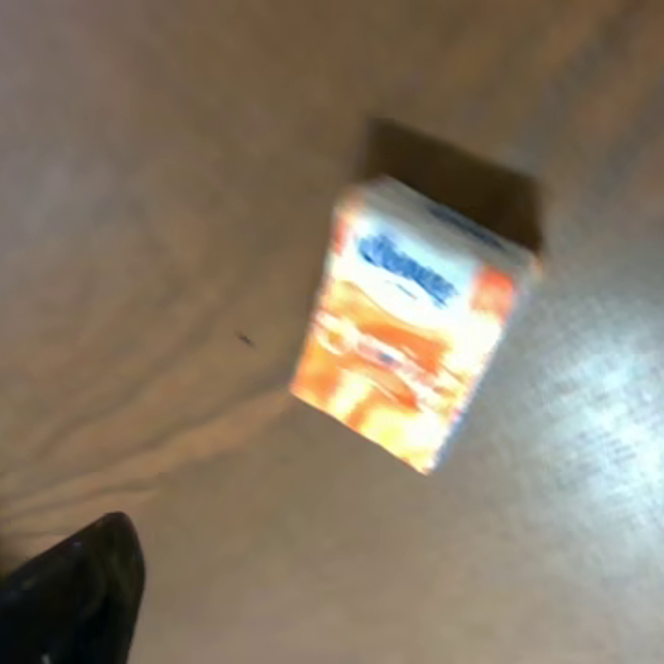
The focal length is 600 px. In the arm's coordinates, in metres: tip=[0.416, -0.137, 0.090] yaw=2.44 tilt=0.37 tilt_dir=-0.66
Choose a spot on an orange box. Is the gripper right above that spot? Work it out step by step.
Orange box: pixel (410, 323)
Going straight down, the gripper lands at: (545, 309)
Offset right in the image ≈ -0.032 m
Offset up in the image ≈ 0.002 m
Image right, in the arm's axes = (cos(yaw), sin(yaw)) = (cos(2.44), sin(2.44)) = (-0.764, 0.645)
Image up, in the arm's axes = (-sin(yaw), cos(yaw)) = (-0.645, -0.764)
Move = offset right × image right + offset up × image up = -0.032 × (-0.764, 0.645) + 0.002 × (-0.645, -0.764) = (0.023, -0.022) m
New position = tip + move = (0.416, -0.137) + (0.023, -0.022) = (0.439, -0.159) m
Length of the move = √(0.023² + (-0.022)²) = 0.032 m
Lined up (within 0.02 m)? 0.032 ≥ 0.02, so no
